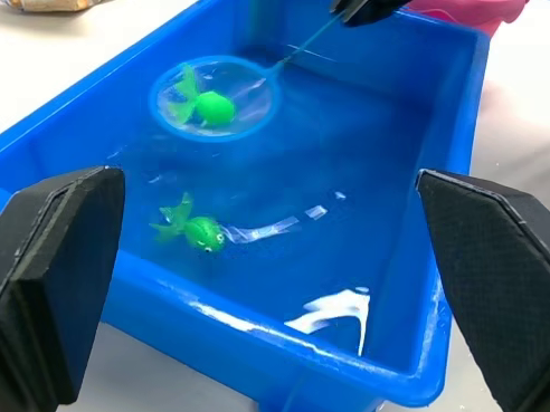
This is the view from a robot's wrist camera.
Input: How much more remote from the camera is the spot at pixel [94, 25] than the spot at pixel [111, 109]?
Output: 18.2 cm.
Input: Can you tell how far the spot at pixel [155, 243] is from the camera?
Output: 22.4 cm.
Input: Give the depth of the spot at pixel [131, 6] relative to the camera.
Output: 44.9 cm.
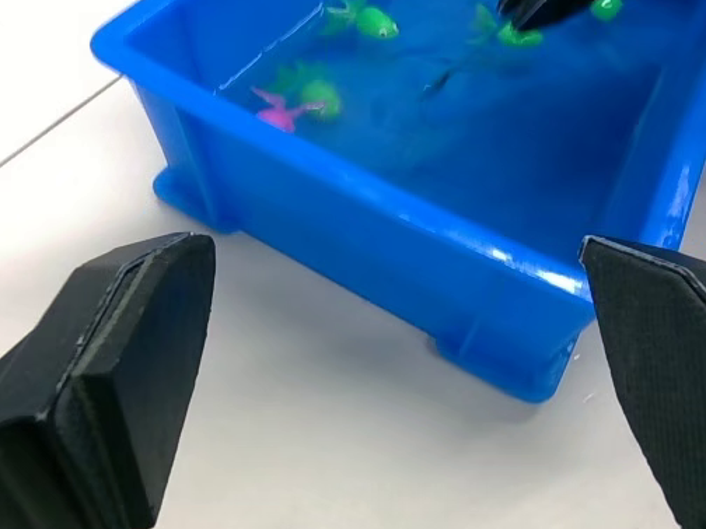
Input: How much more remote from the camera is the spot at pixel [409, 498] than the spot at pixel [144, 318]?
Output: 11.2 cm.
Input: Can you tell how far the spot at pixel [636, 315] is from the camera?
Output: 8.0 cm.
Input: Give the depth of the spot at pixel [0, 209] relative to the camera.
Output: 25.0 cm.
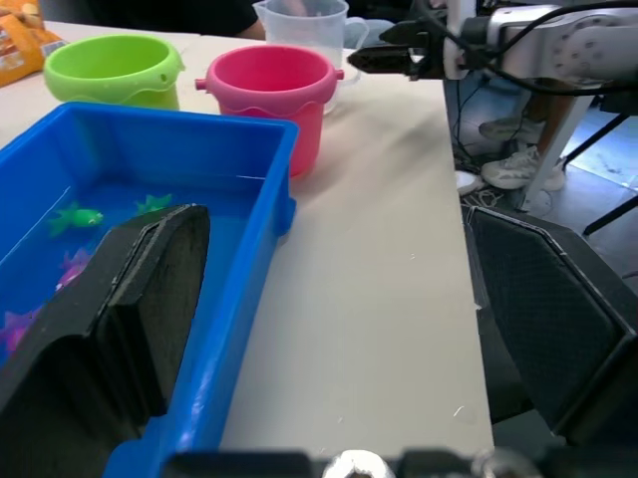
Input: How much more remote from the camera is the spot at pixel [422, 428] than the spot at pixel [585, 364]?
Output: 15.1 cm.
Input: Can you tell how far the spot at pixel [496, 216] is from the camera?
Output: 8.8 cm.
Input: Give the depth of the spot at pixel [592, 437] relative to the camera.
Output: 6.3 cm.
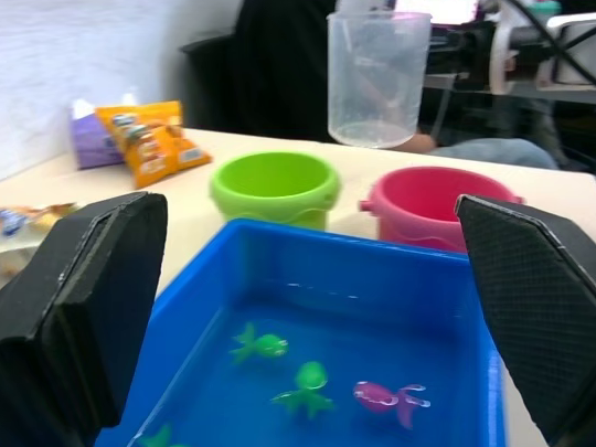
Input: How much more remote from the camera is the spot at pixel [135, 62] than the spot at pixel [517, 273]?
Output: 74.1 cm.
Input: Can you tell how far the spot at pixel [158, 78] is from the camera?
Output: 87.5 cm.
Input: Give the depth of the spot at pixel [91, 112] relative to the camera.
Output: 73.8 cm.
